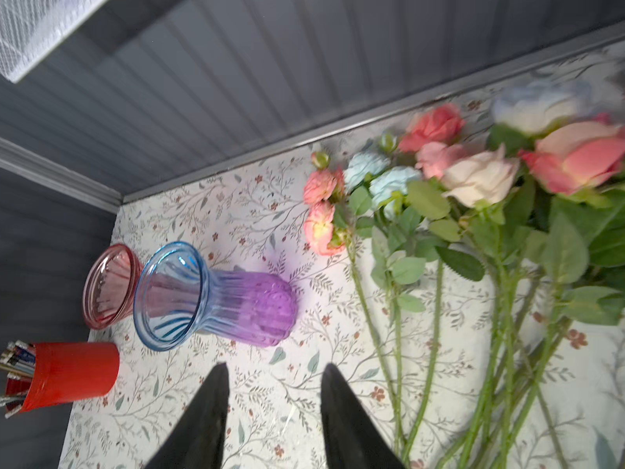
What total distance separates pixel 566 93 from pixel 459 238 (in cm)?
16.4

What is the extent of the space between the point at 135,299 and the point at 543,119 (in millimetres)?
465

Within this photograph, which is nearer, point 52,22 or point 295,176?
point 52,22

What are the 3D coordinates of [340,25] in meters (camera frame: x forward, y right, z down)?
(0.362, 0.036, -0.267)

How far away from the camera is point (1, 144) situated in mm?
495

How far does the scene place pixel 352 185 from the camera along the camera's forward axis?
0.402 metres

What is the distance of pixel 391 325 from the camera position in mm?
373

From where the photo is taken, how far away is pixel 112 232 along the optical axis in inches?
29.05

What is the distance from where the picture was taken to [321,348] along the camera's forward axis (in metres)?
0.395

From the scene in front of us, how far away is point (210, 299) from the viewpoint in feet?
0.793

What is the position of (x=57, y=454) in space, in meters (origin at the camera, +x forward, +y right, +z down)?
(0.556, -0.610, 0.497)

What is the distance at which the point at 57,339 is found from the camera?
22.75 inches

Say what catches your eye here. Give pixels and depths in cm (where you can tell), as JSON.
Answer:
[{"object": "pink-grey vase", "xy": [110, 284], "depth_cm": 32.2}, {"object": "blue-purple vase", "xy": [230, 304]}]

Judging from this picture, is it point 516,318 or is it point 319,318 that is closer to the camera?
point 516,318

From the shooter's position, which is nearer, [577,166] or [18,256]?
[577,166]

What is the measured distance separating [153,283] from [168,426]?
1.104ft

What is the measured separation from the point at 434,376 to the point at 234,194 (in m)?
0.442

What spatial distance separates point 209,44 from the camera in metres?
0.361
